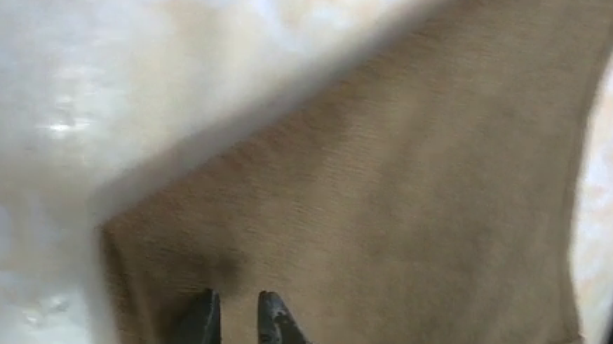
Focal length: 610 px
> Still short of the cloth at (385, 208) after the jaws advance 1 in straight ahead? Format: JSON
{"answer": true}
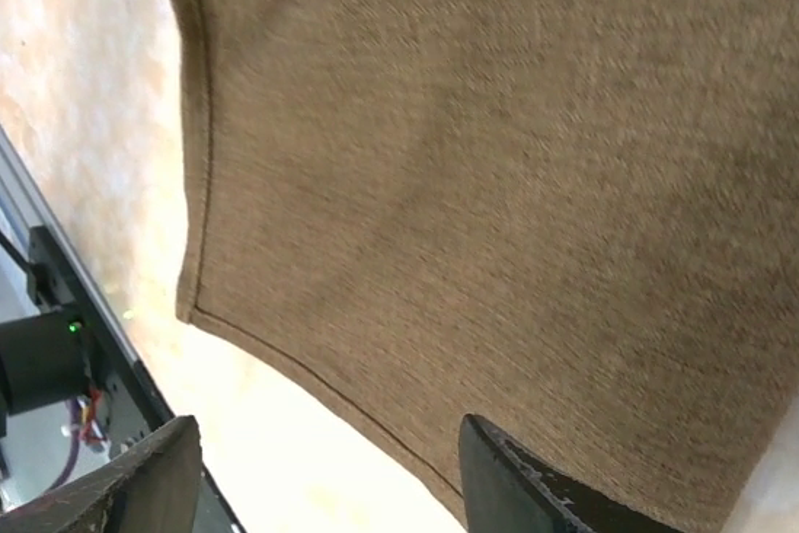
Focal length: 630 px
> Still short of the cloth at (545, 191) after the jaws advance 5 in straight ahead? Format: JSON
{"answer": false}
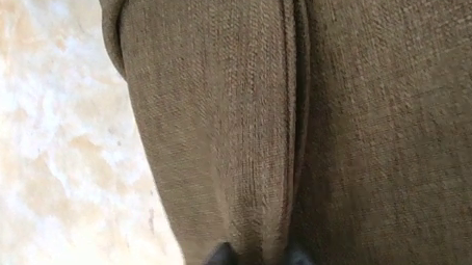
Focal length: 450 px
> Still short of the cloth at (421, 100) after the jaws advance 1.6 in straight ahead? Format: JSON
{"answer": false}
